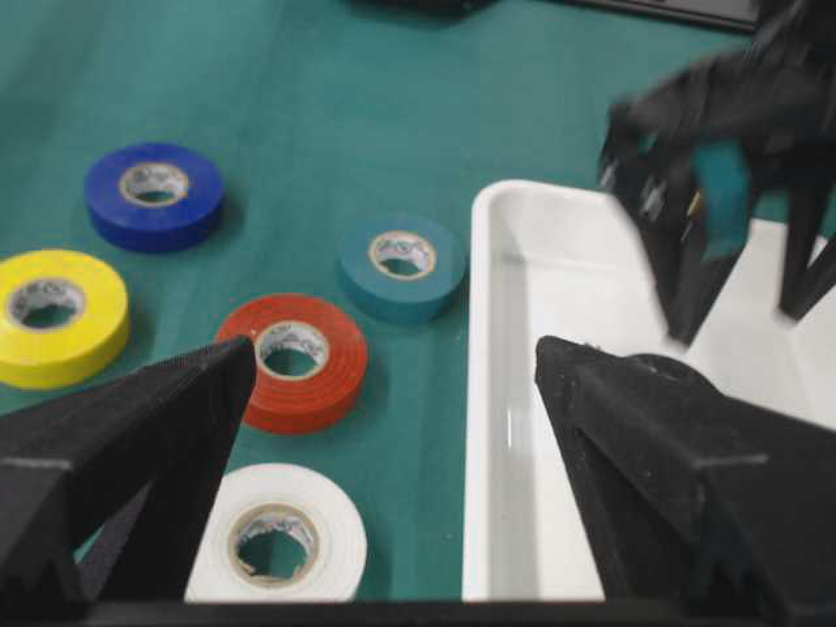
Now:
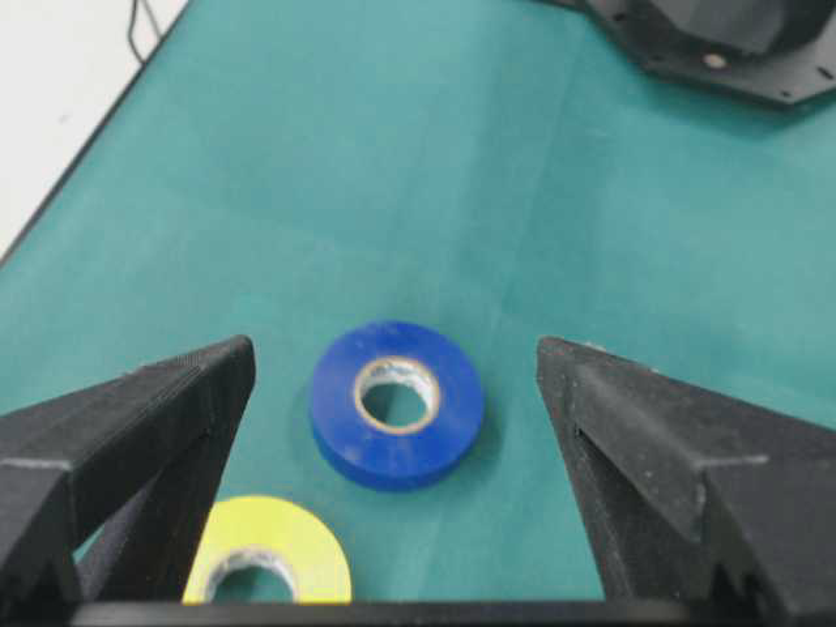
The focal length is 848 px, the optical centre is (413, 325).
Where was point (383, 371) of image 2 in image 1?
[144, 173]
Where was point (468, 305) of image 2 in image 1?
[212, 138]
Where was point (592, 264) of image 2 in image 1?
[309, 109]
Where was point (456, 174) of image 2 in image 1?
[198, 60]
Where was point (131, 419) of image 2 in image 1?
on the gripper
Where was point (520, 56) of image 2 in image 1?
out of view
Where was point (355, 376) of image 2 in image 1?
[121, 174]
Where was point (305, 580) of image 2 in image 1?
[89, 292]
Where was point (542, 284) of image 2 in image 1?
[271, 122]
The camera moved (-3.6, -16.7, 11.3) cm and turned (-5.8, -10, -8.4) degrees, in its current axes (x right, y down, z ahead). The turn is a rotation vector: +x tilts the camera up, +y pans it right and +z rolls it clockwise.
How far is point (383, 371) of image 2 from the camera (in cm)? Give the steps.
Match in image 1: (144, 173)
Lens distortion: small
Corrected for the turn = (144, 173) rotated by (5.8, 10, 8.4) degrees = (325, 63)
Disparity in y = 63 − 371 = -308 px
Pixels from centre = 63 − 325 = -262 px
Depth = (focal length × move down − pixels from centre × move ahead) / disparity = (848 × (-16.7) − (-262) × 11.3) / (-308) = (-14161.6 − (-2960.6)) / (-308) = -11201 / (-308) = 36.4 cm
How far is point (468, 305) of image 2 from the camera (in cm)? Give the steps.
Match in image 1: (212, 138)
Lens distortion: small
Corrected for the turn = (212, 138) rotated by (5.8, 10, 8.4) degrees = (395, 34)
Disparity in y = 34 − 305 = -271 px
Pixels from centre = 34 − 325 = -291 px
Depth = (focal length × move down − pixels from centre × move ahead) / disparity = (848 × (-16.7) − (-291) × 11.3) / (-271) = (-14161.6 − (-3288.3)) / (-271) = -10873.3 / (-271) = 40.1 cm
